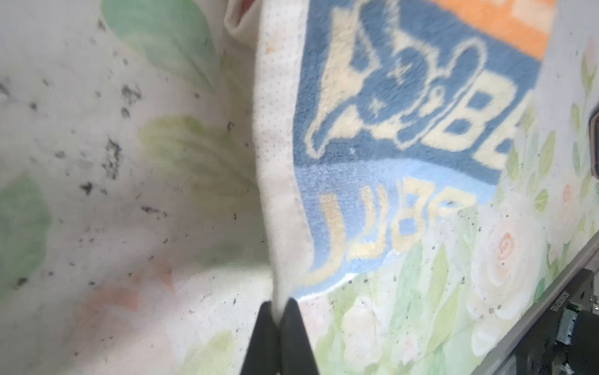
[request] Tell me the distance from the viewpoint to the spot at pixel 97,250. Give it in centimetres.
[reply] Close to 10.1 cm.
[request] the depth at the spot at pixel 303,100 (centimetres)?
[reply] Approximately 9.9 cm.
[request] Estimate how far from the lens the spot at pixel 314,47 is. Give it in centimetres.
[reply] Its depth is about 9.6 cm.
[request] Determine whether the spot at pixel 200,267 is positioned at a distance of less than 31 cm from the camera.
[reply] Yes
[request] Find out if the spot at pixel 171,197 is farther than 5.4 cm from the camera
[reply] Yes
